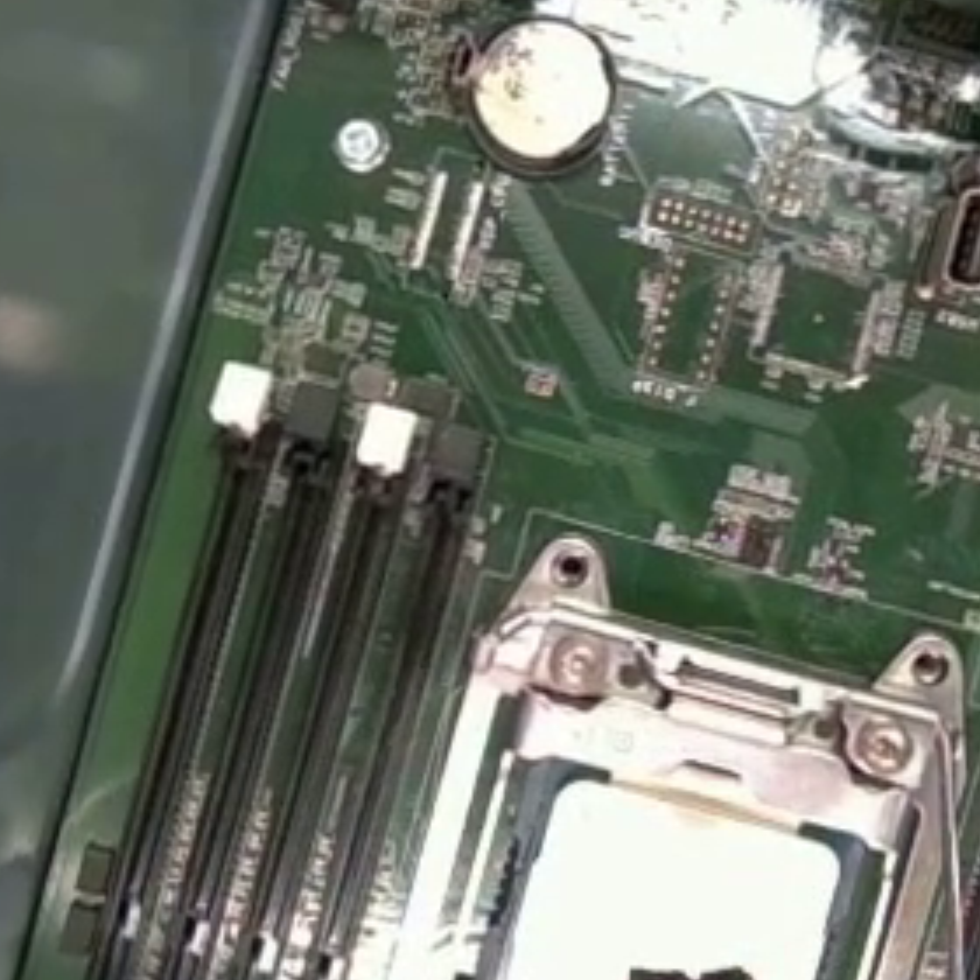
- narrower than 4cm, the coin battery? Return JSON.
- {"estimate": true}
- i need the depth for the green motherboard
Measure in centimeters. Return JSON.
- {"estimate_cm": 20.7}
